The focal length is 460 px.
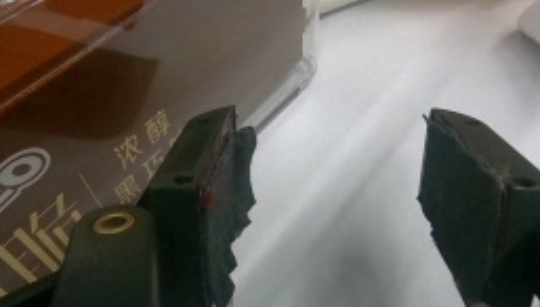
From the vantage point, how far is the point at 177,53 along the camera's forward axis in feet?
0.348

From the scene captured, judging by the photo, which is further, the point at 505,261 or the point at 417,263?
the point at 417,263

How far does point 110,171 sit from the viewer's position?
0.108m

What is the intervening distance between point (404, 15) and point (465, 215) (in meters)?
0.124

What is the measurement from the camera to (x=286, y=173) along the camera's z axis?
14.0cm

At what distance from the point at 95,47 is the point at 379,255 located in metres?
0.086

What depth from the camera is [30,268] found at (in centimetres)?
10.1

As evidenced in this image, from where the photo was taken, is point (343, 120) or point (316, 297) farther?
point (343, 120)

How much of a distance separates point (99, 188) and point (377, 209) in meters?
0.074

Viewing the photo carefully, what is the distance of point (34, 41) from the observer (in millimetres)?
85

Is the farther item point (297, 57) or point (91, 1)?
point (297, 57)

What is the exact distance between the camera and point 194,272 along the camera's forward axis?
72mm

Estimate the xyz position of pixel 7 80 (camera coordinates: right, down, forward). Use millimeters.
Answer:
(-45, -13, 80)

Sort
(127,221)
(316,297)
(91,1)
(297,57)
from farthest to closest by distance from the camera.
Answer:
(297,57) > (316,297) > (91,1) > (127,221)

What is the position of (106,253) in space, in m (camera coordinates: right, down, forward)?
(-0.022, 0.013, 0.062)

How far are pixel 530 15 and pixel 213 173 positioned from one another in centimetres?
13.1

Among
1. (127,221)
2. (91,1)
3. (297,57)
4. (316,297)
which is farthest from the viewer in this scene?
(297,57)

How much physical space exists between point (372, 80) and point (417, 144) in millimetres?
31

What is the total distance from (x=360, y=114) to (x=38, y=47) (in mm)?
100

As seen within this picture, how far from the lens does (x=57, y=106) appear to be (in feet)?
0.287

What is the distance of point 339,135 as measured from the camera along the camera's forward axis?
14.8 cm

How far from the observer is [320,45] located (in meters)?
0.176

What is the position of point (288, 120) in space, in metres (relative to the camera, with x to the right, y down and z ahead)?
(0.006, -0.011, 0.153)
